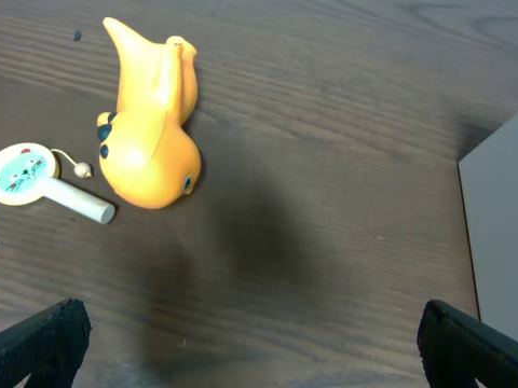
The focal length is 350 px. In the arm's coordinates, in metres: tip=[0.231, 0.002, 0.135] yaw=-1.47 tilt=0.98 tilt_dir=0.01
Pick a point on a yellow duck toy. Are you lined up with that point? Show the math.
Yellow duck toy: pixel (149, 150)
Going straight down, the gripper lands at: (211, 360)
Offset right in the picture ~ -0.050 m
Offset up in the picture ~ 0.112 m
Picture right, in the arm's axes = (cos(yaw), sin(yaw)) = (cos(-1.47), sin(-1.47)) = (0.101, -0.995)
Picture up, in the arm's axes = (-sin(yaw), cos(yaw)) = (0.995, 0.101)
Move = offset right * picture right + offset up * picture up = -0.050 * (0.101, -0.995) + 0.112 * (0.995, 0.101) = (0.106, 0.061) m
Target = tip + move = (0.231, 0.002) + (0.106, 0.061) = (0.337, 0.063) m
Distance to move = sqrt(0.106**2 + 0.061**2) = 0.122 m
Lined up (within 0.02 m)? 0.122 >= 0.02, so no
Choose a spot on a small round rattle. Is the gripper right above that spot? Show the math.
Small round rattle: pixel (22, 170)
Going straight down, the gripper lands at: (211, 360)
Offset right in the picture ~ -0.149 m
Offset up in the picture ~ 0.122 m
Picture right, in the arm's axes = (cos(yaw), sin(yaw)) = (cos(-1.47), sin(-1.47)) = (0.101, -0.995)
Picture up, in the arm's axes = (-sin(yaw), cos(yaw)) = (0.995, 0.101)
Move = offset right * picture right + offset up * picture up = -0.149 * (0.101, -0.995) + 0.122 * (0.995, 0.101) = (0.106, 0.161) m
Target = tip + move = (0.231, 0.002) + (0.106, 0.161) = (0.337, 0.163) m
Distance to move = sqrt(0.106**2 + 0.161**2) = 0.193 m
Lined up (within 0.02 m)? 0.193 >= 0.02, so no
